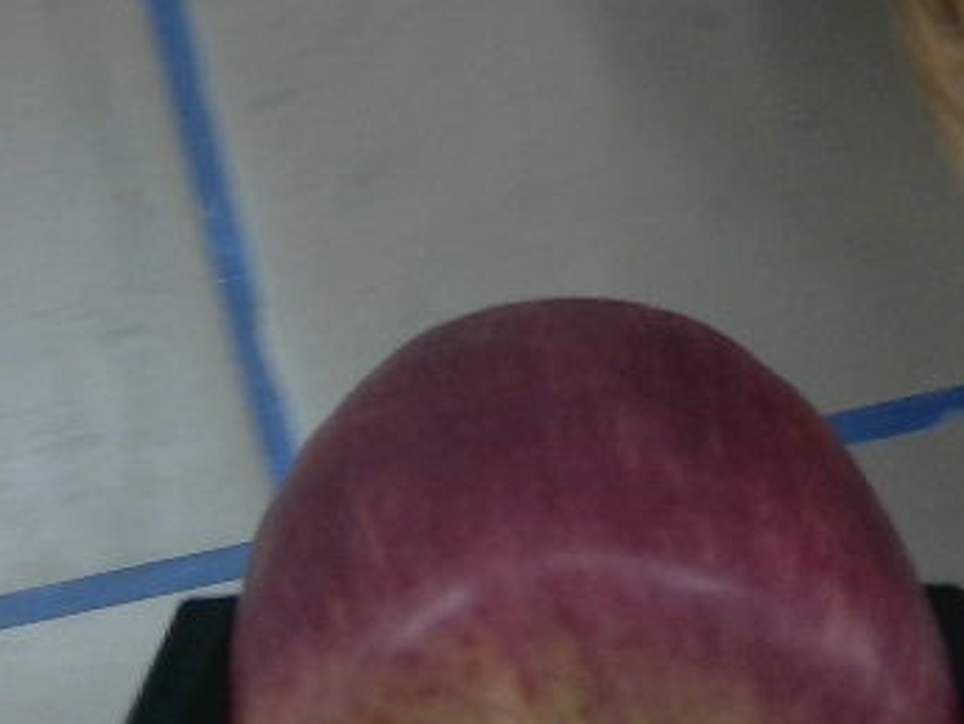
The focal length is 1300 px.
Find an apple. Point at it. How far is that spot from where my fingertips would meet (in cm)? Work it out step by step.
Where the fingertips would meet: at (565, 641), depth ≈ 16.0 cm
Apple: at (585, 591), depth ≈ 10.8 cm
Forward = object depth - fingertip depth = 10.8 - 16.0 = -5.2 cm
Right of the fingertips ≈ -0.2 cm
Down from the fingertips ≈ -2.3 cm
Distance = √(forward² + right² + down²) = √((-5.2)² + (-0.2)² + (-2.3)²) = 5.7 cm
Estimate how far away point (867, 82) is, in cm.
32.5
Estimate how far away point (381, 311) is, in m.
0.337
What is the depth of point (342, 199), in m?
0.331
